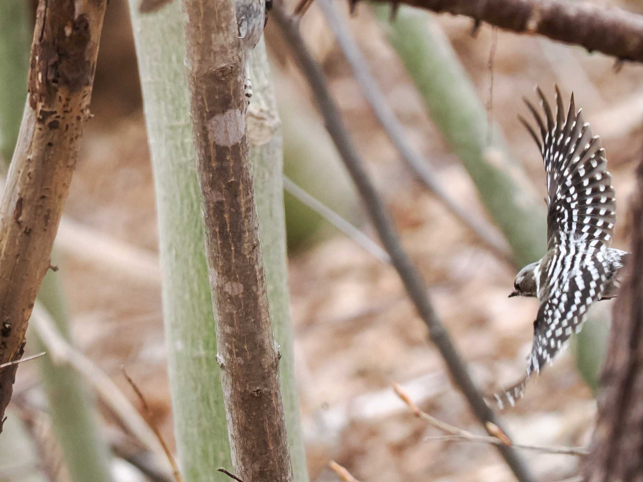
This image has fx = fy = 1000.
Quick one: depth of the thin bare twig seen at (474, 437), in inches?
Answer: 18.5 in
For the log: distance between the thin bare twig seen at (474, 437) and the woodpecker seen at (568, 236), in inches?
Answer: 5.0 in
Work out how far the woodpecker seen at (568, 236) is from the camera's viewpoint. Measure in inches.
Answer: 20.9 in
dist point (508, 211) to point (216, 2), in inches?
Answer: 17.1 in
